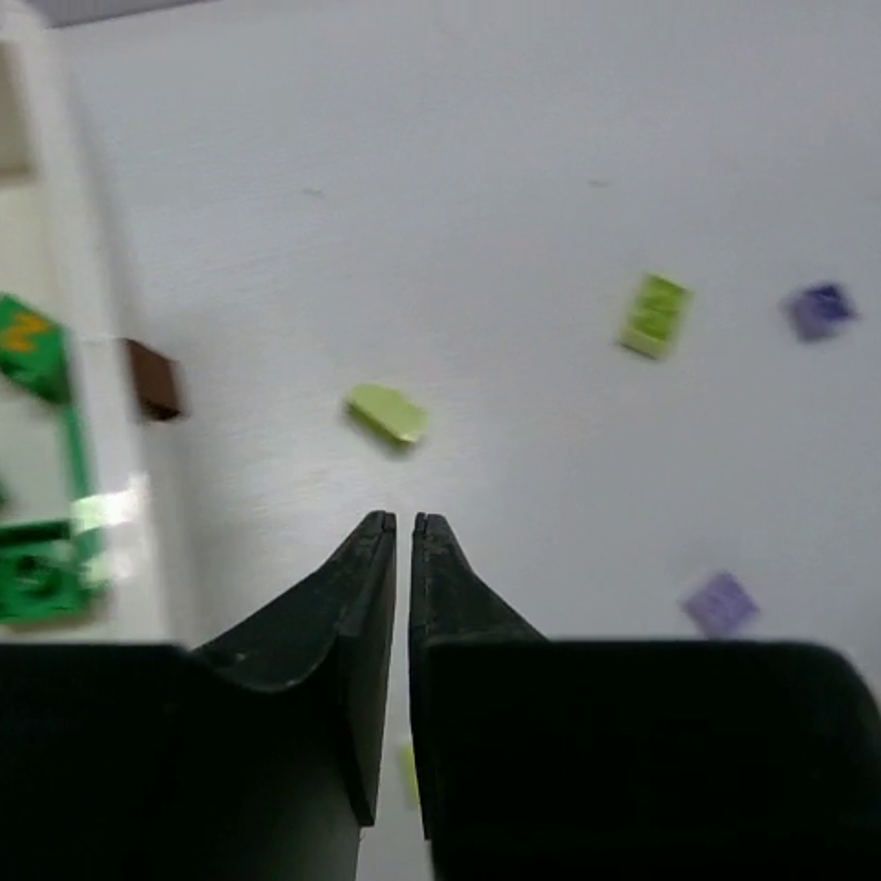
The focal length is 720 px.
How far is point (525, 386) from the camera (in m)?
0.479
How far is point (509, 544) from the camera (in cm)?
45.2
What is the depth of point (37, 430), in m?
0.266
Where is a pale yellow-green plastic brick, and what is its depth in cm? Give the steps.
Position in the image: (386, 413)
Edges: (353, 388), (422, 436)
Span in pixels = sqrt((422 - 353)**2 + (436 - 388)**2) = 84 px
Actual span ~ 5.0 cm
Distance from the camera = focal length * actual span / span in pixels = 720 * 5.0 / 84 = 42.9 cm
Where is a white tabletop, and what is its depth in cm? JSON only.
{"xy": [591, 111], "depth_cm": 54.2}
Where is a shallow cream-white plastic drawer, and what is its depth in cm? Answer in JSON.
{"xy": [65, 221], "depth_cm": 22.1}
